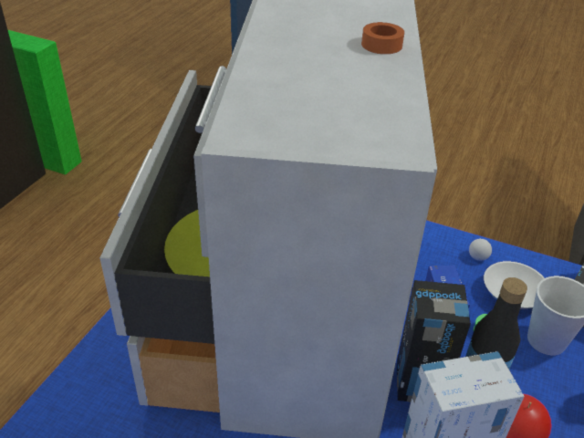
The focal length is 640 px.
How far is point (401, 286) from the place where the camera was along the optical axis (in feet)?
2.22

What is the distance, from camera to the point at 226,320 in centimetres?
73.8

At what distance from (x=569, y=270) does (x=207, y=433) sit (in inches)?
27.76

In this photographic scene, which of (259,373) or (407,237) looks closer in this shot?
(407,237)

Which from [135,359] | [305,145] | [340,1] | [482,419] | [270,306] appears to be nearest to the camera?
[305,145]

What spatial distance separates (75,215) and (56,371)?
5.814 ft

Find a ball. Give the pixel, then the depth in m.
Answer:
(480, 249), 1.139 m

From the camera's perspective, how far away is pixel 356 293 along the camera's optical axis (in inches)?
27.13

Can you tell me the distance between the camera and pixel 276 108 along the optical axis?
66.0 centimetres

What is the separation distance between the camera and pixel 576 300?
994mm

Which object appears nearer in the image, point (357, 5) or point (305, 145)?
point (305, 145)

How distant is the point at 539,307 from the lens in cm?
96.1

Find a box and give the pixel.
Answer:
[431, 330]

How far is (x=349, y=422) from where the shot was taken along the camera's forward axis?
2.775 feet

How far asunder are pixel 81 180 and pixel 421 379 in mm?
2326

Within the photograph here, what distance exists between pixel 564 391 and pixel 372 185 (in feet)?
1.85

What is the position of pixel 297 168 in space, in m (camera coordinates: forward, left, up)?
(0.591, -0.005, 0.047)

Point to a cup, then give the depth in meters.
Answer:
[551,324], 0.954 meters

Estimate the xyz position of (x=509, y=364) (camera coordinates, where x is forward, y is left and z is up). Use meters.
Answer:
(0.857, -0.292, -0.195)

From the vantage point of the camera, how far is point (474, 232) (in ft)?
8.60
